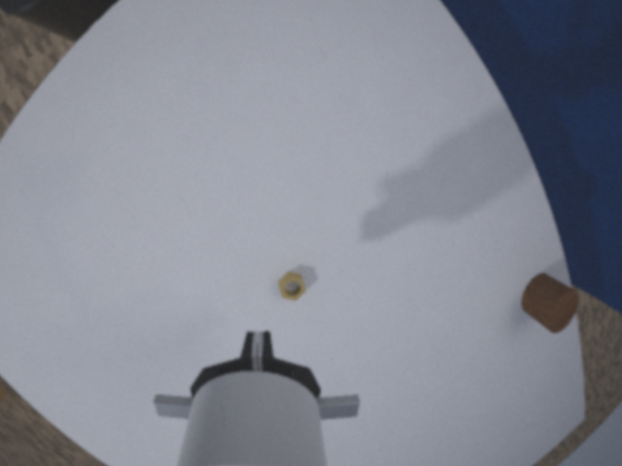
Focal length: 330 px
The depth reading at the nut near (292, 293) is 258 millimeters.
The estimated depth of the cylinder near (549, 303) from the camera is 267 millimeters.
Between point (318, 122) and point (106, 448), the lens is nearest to point (318, 122).
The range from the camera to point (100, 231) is 227 millimeters.
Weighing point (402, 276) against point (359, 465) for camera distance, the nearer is point (402, 276).
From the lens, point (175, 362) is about 269 millimeters away.
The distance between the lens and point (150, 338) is 259 millimeters.
